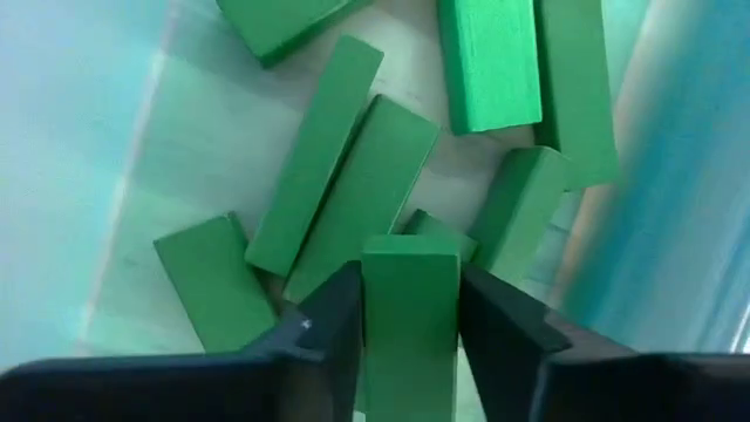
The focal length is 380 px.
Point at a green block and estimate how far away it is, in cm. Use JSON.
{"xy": [329, 122], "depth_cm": 12.1}
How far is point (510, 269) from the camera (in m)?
0.140
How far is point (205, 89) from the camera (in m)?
0.132
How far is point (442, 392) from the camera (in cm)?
9.4
